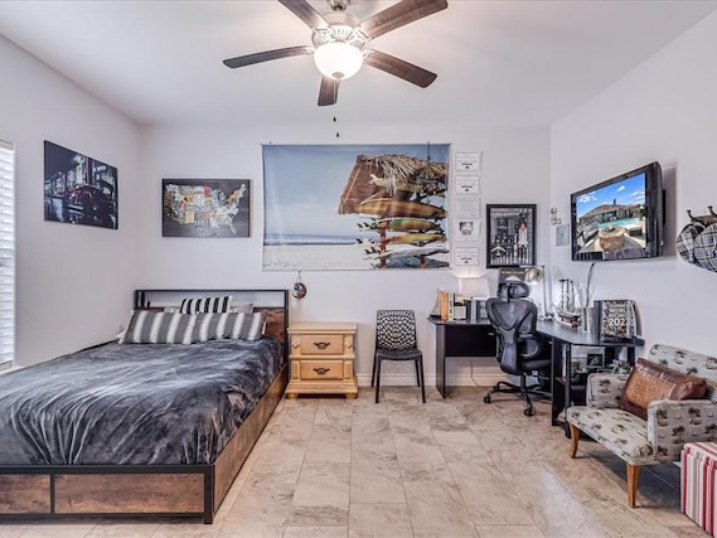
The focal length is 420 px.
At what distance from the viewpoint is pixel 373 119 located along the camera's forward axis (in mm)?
4233

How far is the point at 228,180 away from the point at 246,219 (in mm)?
457

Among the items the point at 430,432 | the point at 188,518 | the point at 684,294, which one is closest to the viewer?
the point at 188,518

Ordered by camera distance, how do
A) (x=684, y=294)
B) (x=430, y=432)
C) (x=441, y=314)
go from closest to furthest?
(x=684, y=294) → (x=430, y=432) → (x=441, y=314)

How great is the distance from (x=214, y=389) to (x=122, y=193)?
2760 millimetres

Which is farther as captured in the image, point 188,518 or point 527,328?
point 527,328

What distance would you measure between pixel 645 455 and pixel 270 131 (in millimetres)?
4128

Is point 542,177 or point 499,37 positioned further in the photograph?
point 542,177

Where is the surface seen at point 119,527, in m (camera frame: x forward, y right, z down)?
(2.10, -1.20, 1.29)

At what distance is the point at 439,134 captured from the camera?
4.47 m

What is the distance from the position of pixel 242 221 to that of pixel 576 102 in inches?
135

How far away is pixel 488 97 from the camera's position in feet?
12.0

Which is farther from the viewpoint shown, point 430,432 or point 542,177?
point 542,177

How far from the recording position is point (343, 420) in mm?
3497

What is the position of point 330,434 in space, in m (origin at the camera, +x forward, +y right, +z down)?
(3.21, -0.21, 1.27)

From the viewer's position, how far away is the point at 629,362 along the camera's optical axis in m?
3.04

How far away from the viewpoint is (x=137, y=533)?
2.05 m

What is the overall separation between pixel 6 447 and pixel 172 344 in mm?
1612

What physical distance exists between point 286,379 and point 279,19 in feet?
10.5

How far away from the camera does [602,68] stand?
3.10m

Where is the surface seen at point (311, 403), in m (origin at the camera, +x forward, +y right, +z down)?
(3.92, -0.44, 1.26)

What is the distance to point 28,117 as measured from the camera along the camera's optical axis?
9.69 feet

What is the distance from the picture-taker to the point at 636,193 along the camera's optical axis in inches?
114
